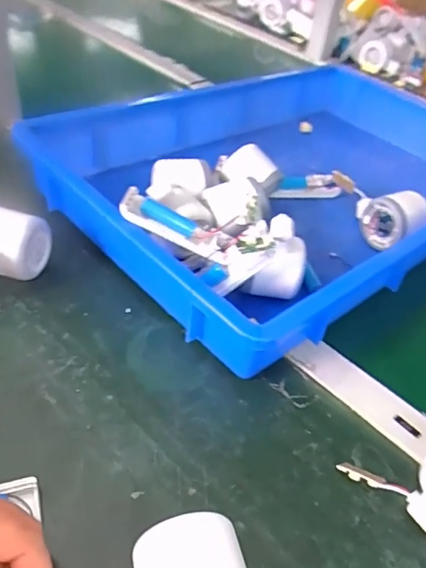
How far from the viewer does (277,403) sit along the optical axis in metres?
0.38

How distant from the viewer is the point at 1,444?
1.094 feet

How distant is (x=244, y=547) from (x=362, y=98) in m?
0.69

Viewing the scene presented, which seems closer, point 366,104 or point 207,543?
point 207,543

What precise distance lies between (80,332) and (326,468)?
0.23 meters

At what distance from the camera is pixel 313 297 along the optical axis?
0.36 meters

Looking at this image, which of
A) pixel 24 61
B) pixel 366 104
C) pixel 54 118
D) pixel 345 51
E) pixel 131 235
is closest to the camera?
pixel 131 235

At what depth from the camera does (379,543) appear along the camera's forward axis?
30.4 cm

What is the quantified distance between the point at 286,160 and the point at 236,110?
0.368 ft

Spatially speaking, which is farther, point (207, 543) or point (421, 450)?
point (421, 450)

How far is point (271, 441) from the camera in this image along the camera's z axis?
0.36 meters

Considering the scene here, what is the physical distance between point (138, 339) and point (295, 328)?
0.14 metres

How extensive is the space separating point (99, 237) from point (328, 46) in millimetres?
839

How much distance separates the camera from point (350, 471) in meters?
0.33

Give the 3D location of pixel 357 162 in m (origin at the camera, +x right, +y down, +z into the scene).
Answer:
(0.205, -0.170, 0.691)

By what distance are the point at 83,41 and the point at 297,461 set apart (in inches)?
44.30

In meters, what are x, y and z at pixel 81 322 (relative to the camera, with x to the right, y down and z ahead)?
(-0.114, 0.034, 0.424)

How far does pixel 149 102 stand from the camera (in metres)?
0.59

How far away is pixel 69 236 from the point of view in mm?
511

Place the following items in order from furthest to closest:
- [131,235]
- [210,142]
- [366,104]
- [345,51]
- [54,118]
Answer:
[345,51]
[366,104]
[210,142]
[54,118]
[131,235]

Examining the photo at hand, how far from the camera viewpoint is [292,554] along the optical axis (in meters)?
0.30

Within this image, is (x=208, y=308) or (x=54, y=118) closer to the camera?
(x=208, y=308)

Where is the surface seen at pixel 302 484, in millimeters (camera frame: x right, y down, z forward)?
(64, 144, 331)
